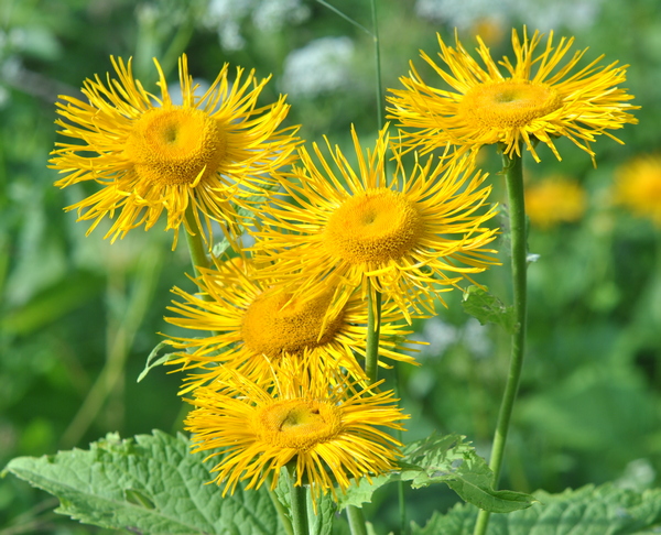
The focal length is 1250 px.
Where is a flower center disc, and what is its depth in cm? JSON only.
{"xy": [288, 323], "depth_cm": 38.7}
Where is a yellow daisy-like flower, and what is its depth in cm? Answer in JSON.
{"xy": [270, 327], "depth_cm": 38.7}
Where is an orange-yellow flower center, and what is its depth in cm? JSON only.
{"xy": [175, 145], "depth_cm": 39.5}
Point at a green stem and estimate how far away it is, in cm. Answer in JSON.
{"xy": [372, 334], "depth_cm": 36.5}
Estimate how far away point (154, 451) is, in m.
0.45
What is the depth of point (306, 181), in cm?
39.1
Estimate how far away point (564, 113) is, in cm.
38.5
